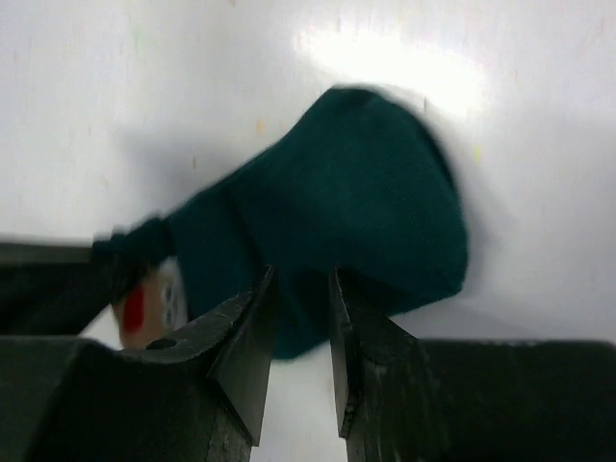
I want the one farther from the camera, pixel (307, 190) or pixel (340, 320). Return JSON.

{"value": "pixel (307, 190)"}

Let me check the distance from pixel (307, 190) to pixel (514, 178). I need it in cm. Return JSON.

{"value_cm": 7.3}

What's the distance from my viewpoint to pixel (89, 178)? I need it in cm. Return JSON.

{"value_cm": 22.9}

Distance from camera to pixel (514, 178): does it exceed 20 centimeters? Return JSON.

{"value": false}

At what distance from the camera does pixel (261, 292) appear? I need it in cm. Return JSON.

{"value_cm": 11.4}

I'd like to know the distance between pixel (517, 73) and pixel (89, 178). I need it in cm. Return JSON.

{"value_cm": 23.0}

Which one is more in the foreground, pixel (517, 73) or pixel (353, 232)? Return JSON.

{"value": "pixel (517, 73)"}

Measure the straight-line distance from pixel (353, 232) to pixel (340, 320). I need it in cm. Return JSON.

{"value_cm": 5.1}

